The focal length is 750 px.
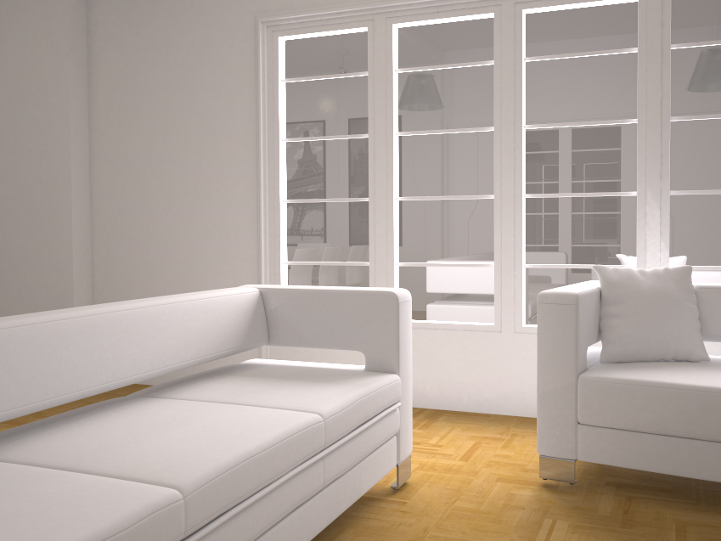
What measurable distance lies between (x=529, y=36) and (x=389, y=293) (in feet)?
6.85

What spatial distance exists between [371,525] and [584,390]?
104cm

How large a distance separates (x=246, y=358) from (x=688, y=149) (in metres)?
3.05

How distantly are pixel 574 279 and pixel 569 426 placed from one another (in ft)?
4.42

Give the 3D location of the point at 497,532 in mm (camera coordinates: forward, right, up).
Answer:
(2750, 498, -954)

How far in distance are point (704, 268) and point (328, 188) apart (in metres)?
2.30

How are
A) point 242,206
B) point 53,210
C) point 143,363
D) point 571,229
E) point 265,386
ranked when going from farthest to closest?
1. point 53,210
2. point 242,206
3. point 571,229
4. point 265,386
5. point 143,363

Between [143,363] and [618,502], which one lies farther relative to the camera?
[618,502]

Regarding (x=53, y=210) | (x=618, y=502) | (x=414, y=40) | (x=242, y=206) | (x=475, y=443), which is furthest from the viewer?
(x=53, y=210)

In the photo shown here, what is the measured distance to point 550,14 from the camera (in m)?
4.29

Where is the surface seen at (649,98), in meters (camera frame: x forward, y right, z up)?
(4.07, 1.58, 0.94)

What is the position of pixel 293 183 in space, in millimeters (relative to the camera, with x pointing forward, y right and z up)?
(4986, -444, 574)

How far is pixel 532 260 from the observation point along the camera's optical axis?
441 centimetres

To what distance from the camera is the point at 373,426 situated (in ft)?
9.37

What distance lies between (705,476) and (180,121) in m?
3.94

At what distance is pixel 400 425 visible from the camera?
10.4ft

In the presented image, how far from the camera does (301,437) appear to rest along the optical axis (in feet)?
7.51

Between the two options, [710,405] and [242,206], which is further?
[242,206]

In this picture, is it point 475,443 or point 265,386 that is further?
point 475,443

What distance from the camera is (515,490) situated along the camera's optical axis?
10.5ft

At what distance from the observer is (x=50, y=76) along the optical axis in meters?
5.44

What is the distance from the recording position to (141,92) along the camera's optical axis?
5.36 metres

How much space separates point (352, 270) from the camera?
4.85 m
